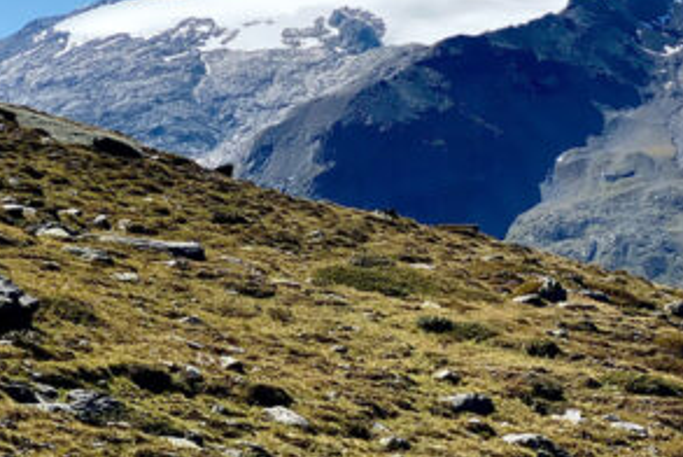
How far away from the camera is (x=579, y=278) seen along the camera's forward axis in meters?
58.7

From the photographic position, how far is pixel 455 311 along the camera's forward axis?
42245 millimetres

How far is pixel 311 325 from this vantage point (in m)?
34.1

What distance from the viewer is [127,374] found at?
2263 cm

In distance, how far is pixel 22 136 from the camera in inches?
2428

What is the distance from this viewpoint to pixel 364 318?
123 feet

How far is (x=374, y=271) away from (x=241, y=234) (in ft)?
26.1

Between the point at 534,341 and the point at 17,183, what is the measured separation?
88.5 feet

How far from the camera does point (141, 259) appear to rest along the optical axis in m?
38.1

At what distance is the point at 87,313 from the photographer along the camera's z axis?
2708cm

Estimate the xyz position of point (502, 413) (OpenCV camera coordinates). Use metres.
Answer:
(4.63, 5.34, 27.33)

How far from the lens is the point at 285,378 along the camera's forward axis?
85.0 feet

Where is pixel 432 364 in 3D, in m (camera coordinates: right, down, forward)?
(3.06, 4.60, 31.88)

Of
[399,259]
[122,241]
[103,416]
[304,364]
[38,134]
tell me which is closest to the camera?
[103,416]

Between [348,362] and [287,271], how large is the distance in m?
14.4

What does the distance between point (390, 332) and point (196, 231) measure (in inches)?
607

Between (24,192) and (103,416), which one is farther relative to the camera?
(24,192)

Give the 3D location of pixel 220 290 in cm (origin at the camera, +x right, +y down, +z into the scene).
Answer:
(-471, 239, 3631)

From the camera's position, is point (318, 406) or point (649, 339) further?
point (649, 339)

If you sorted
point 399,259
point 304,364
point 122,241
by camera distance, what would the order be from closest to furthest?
point 304,364 → point 122,241 → point 399,259

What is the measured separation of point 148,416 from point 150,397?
71.6 inches

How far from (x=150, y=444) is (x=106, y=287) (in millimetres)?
14110

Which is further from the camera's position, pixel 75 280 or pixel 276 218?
pixel 276 218
